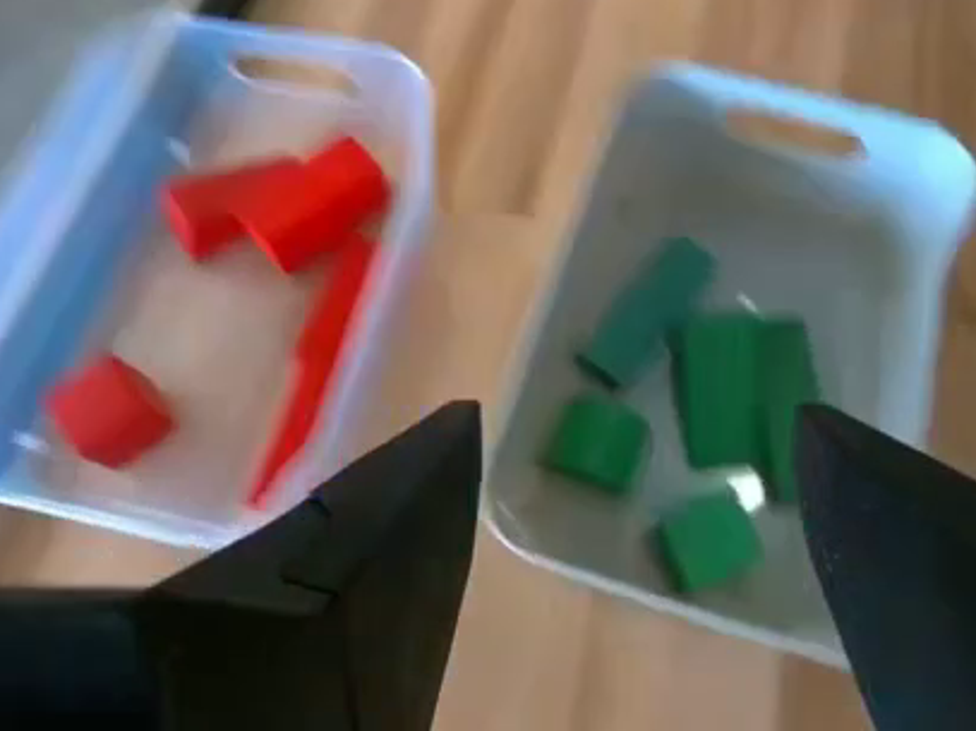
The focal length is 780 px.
Operator: Which direction, left or right in the image, do you nudge the red cube seen at (106, 406) to move it nearer the green block seen at (655, 300)?
Robot: right
Operator: Is the list [the red cube seen at (106, 406), the green block seen at (655, 300)] already sorted by image x from largest to smallest, with x growing rightward?
Robot: no
